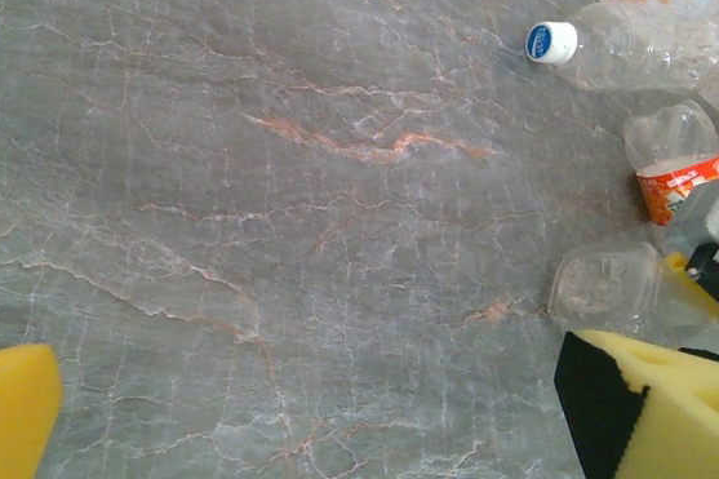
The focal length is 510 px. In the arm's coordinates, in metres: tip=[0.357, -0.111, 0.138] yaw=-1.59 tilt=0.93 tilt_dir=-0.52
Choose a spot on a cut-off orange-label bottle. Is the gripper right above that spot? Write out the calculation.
Cut-off orange-label bottle: pixel (674, 168)
Where the gripper would land: (134, 353)
Error right in the image: about 0.370 m
Error up in the image: about 0.123 m
Image right, in the arm's axes = (cos(yaw), sin(yaw)) = (cos(-1.59), sin(-1.59)) = (-0.019, -1.000)
Image up, in the arm's axes = (-sin(yaw), cos(yaw)) = (1.000, -0.019)
Move = error right * image right + error up * image up = 0.370 * (-0.019, -1.000) + 0.123 * (1.000, -0.019) = (0.116, -0.372) m
New position = tip + move = (0.357, -0.111) + (0.116, -0.372) = (0.473, -0.483) m
Distance to move = sqrt(0.116^2 + (-0.372)^2) = 0.390 m
Lined up (within 0.02 m)? 0.390 >= 0.02, so no
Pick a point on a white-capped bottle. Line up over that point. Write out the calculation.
White-capped bottle: pixel (616, 47)
Where the gripper would land: (134, 353)
Error right in the image: about 0.312 m
Error up in the image: about 0.206 m
Image right, in the arm's axes = (cos(yaw), sin(yaw)) = (cos(-1.59), sin(-1.59)) = (-0.019, -1.000)
Image up, in the arm's axes = (-sin(yaw), cos(yaw)) = (1.000, -0.019)
Move = error right * image right + error up * image up = 0.312 * (-0.019, -1.000) + 0.206 * (1.000, -0.019) = (0.200, -0.316) m
New position = tip + move = (0.357, -0.111) + (0.200, -0.316) = (0.557, -0.427) m
Distance to move = sqrt(0.200^2 + (-0.316)^2) = 0.374 m
Lined up already (within 0.02 m)? 0.374 >= 0.02, so no
